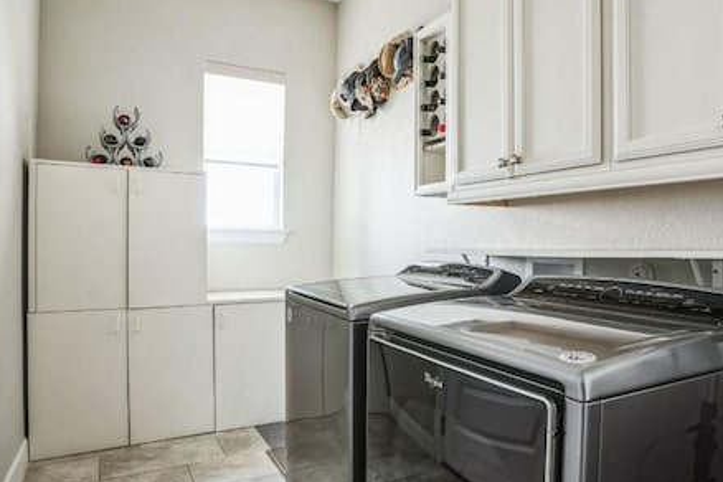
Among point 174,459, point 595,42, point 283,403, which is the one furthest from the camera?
point 283,403

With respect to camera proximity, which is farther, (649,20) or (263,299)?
(263,299)

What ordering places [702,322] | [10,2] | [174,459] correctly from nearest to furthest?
[702,322]
[10,2]
[174,459]

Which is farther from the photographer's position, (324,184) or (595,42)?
(324,184)

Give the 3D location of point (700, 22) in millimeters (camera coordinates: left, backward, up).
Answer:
(-784, -1143, 505)

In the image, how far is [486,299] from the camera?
1717mm

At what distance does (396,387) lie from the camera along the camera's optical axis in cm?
143

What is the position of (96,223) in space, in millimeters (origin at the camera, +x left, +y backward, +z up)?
(1485, -2936, 98)

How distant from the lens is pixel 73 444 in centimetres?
290

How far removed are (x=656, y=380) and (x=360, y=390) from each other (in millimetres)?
939

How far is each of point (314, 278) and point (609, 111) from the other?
9.29ft

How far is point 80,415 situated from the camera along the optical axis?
115 inches

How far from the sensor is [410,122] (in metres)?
2.92

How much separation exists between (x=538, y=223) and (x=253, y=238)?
224cm

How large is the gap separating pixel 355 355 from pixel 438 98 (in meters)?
1.25

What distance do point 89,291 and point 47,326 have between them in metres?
0.27

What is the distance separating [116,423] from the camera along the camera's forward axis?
2992mm

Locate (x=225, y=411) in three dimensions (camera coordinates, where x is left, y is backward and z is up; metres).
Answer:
(0.85, -3.26, -1.07)

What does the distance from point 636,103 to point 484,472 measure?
991 millimetres

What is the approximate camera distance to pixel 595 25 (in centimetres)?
140

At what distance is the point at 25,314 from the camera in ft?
9.29

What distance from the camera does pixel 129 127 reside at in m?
3.24

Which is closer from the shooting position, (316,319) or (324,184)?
(316,319)
